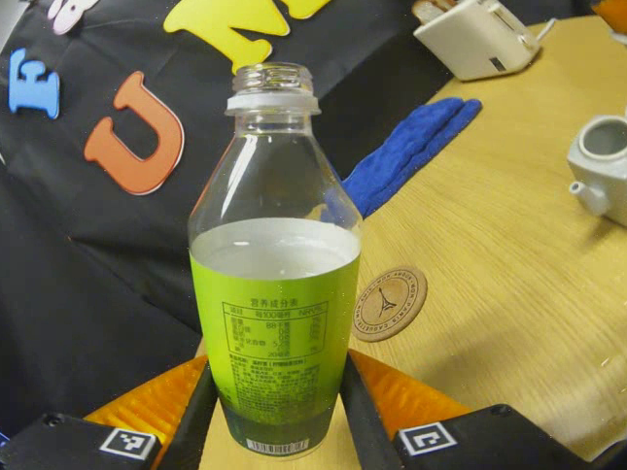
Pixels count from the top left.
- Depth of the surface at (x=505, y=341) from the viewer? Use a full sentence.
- The z-distance from the camera to the surface at (x=505, y=341) is 17 centimetres.
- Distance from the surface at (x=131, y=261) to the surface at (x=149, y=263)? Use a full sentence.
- The Euclidean distance from the surface at (x=149, y=263) to the surface at (x=131, y=261) measures 6 centimetres.
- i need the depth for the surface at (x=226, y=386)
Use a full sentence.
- The surface at (x=226, y=386) has a depth from the camera of 10 centimetres.
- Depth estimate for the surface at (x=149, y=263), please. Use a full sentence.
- The camera sees the surface at (x=149, y=263) at a depth of 77 centimetres.
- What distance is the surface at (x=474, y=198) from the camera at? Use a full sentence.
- The distance between the lens and the surface at (x=474, y=198) is 31 centimetres.
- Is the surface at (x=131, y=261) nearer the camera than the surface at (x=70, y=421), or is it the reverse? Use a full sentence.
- Of the surface at (x=131, y=261) and the surface at (x=70, y=421), the camera is closer to the surface at (x=70, y=421).
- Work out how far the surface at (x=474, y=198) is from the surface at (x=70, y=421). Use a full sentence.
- The distance of the surface at (x=474, y=198) from the surface at (x=70, y=421) is about 37 centimetres.
